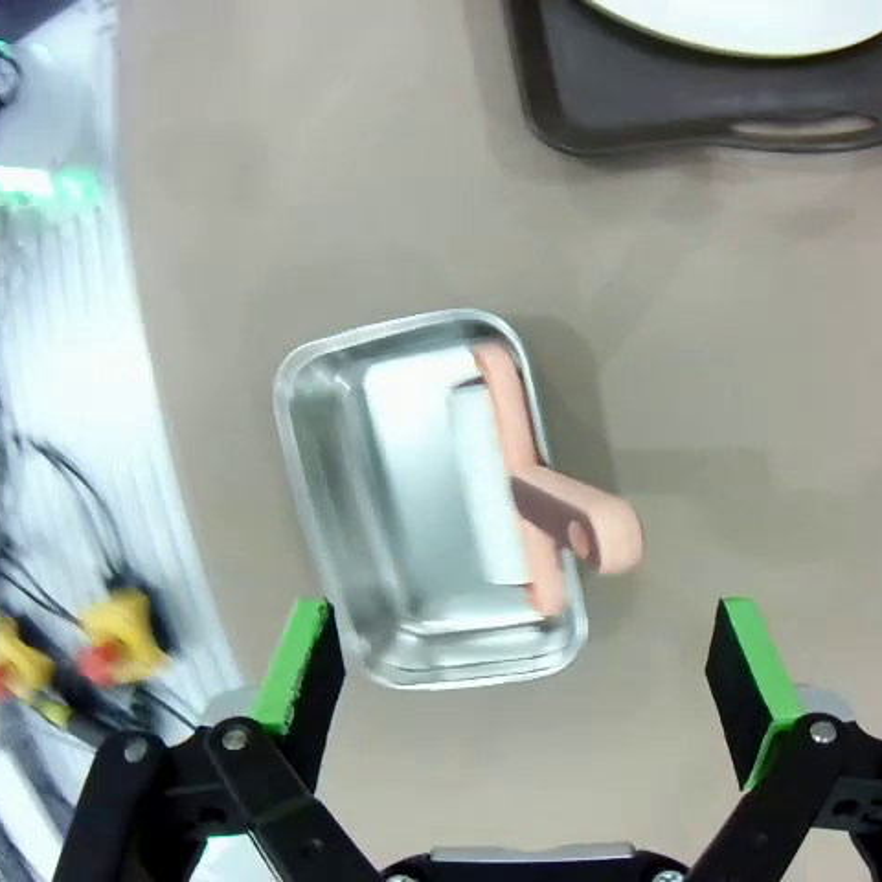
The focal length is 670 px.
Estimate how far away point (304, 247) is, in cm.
35.6
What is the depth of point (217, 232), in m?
0.359
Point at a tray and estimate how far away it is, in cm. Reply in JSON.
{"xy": [754, 111], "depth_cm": 31.0}
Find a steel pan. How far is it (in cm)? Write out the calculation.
Location: (425, 498)
Opposite edges: (386, 323), (470, 685)
Size in pixels = sqrt((470 - 386)**2 + (685 - 323)**2) = 372 px
Physical size ~ 18.9 cm
Depth = focal length * physical size / size in pixels = 670 * 18.9 / 372 = 34.0 cm
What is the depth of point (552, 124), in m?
0.317
